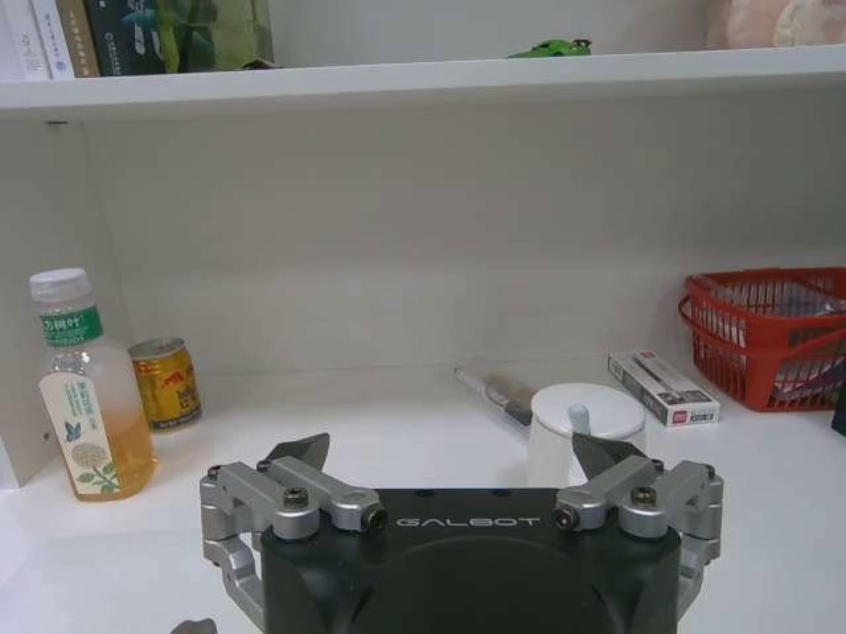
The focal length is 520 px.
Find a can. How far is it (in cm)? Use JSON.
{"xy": [165, 383], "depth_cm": 55.4}
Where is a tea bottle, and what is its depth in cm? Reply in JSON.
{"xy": [79, 398], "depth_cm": 42.7}
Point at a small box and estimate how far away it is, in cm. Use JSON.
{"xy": [661, 386], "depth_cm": 58.1}
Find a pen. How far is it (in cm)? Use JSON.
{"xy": [489, 388], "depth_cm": 60.6}
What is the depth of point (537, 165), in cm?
63.0
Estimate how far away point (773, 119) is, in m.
0.62
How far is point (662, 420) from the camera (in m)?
0.55
